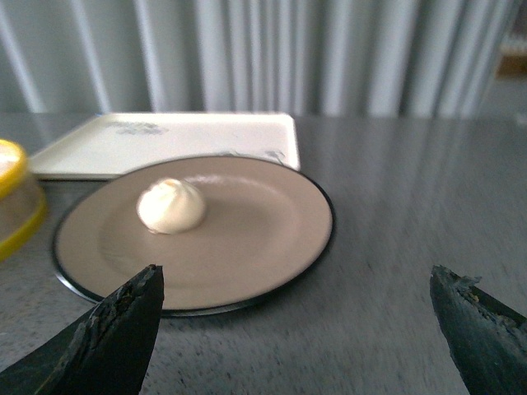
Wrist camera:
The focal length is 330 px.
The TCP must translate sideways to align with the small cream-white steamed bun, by 3.4 inches left.
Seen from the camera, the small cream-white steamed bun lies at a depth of 10.8 inches.
